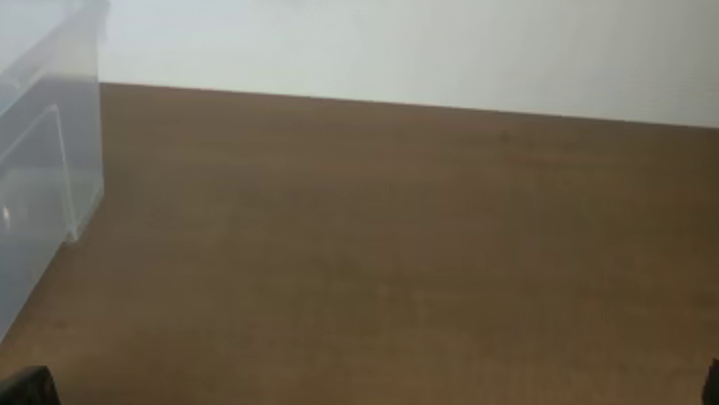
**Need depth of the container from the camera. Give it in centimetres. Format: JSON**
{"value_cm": 34.1}

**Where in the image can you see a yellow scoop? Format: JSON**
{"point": null}

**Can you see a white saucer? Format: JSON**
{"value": false}

